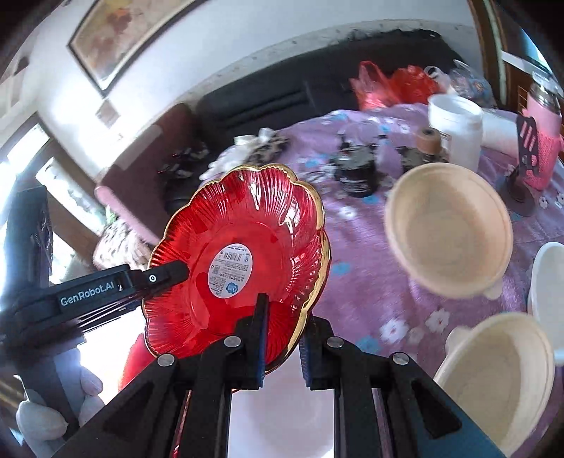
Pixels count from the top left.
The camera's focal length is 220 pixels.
In this image, the depth of the black jar @ (356, 175) is roughly 27 cm.
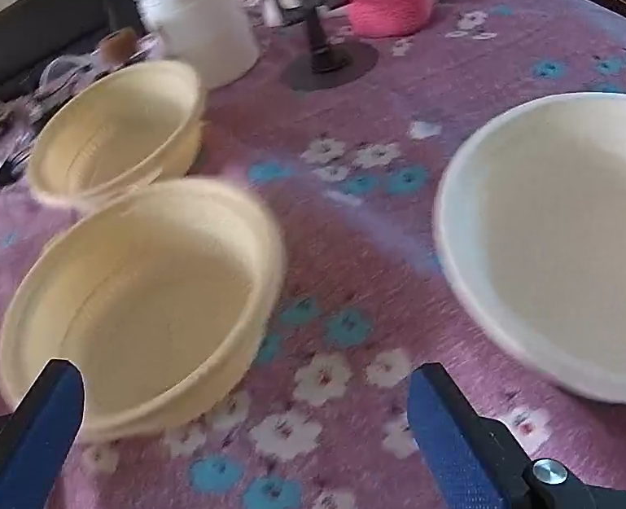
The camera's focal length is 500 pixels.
In this image, the depth of the white bowl @ (622, 244) is roughly 20 cm.
